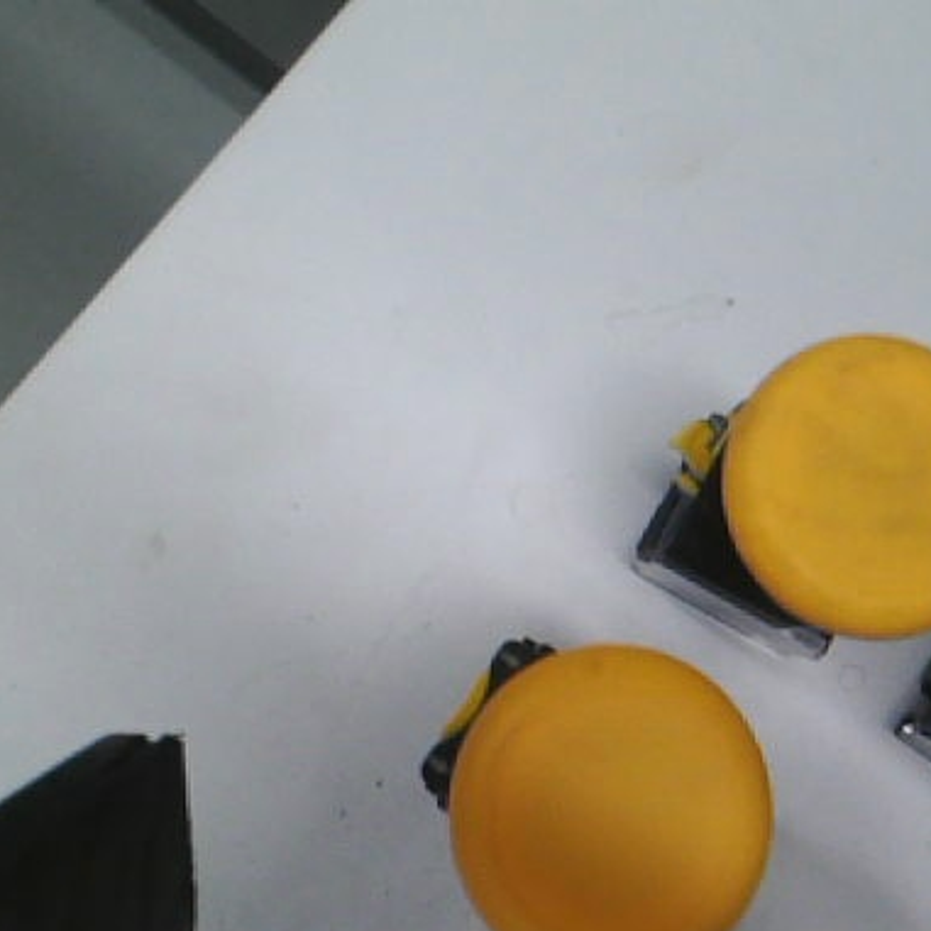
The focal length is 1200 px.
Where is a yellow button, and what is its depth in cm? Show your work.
Pixel: (612, 795)
Edges: (450, 813), (770, 813)
Size in pixels = 770 − 450 = 320 px
True size ≈ 3.9 cm
Depth = focal length × true size ÷ size in pixels = 1200 × 3.9 ÷ 320 = 14.6 cm
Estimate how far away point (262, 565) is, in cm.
21.3
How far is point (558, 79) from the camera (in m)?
0.232
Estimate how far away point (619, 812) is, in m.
0.141
